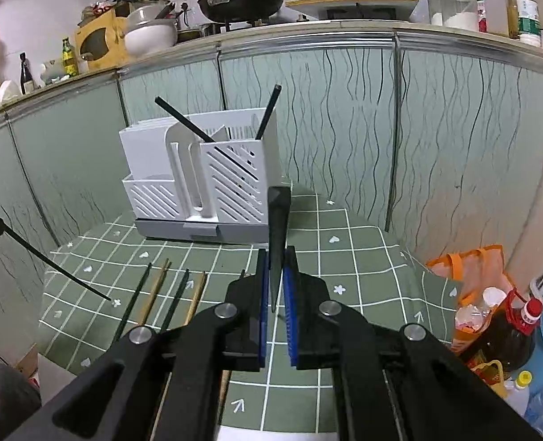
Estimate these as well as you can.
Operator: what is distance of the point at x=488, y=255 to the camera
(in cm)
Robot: Around 52.5 cm.
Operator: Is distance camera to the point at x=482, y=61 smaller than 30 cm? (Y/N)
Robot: N
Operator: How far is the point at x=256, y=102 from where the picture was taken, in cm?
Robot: It's 65.5 cm away.
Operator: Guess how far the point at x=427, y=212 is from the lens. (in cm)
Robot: 62.2 cm.
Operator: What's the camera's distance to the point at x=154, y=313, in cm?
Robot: Maybe 30.9 cm.
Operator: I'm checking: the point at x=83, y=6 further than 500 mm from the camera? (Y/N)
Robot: Y
